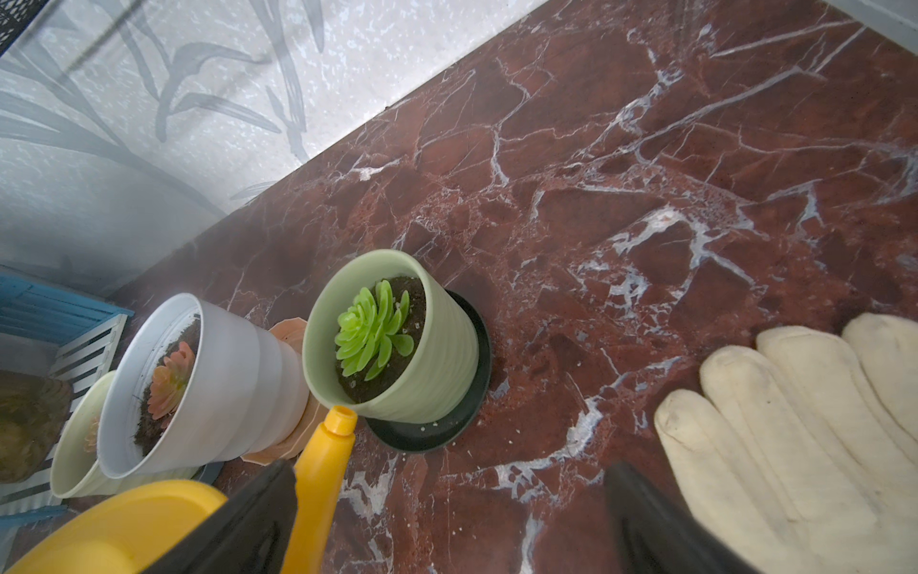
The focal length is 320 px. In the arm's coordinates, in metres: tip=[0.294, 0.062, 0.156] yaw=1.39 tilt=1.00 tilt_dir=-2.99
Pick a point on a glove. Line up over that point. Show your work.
Glove: pixel (795, 422)
Spot straight below the gripper: (551, 467)
Gap right in the picture: about 0.127 m
Gap up in the picture: about 0.021 m
Picture right, in the arm's axes = (cos(yaw), sin(yaw)) = (cos(1.39), sin(1.39)) = (0.180, 0.984)
Picture up, in the arm's axes = (-sin(yaw), cos(yaw)) = (-0.984, 0.180)
Move = gap right * picture right + gap up * picture up = 0.127 * (0.180, 0.984) + 0.021 * (-0.984, 0.180) = (0.002, 0.129) m
Target = tip + move = (0.294, 0.062) + (0.002, 0.129) = (0.296, 0.191) m
Length of the move = sqrt(0.002^2 + 0.129^2) = 0.129 m
Lined up before moving (within 0.02 m)? 0.129 >= 0.02, so no
